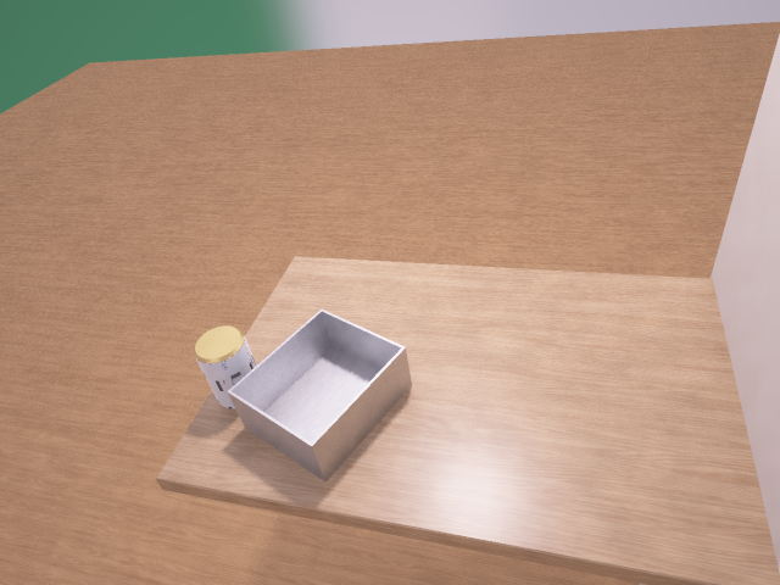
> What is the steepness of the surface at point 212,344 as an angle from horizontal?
Roughly 0°
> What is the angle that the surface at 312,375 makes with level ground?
Roughly 1°
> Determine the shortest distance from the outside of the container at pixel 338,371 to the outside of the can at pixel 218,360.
Roughly 2.1 cm
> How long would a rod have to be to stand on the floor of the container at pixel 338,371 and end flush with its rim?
Roughly 7.7 cm
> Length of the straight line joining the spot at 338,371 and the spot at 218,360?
Roughly 18.6 cm
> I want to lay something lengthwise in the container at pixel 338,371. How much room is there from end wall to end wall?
Roughly 18.5 cm
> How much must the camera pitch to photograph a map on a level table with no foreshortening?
Roughly 50°
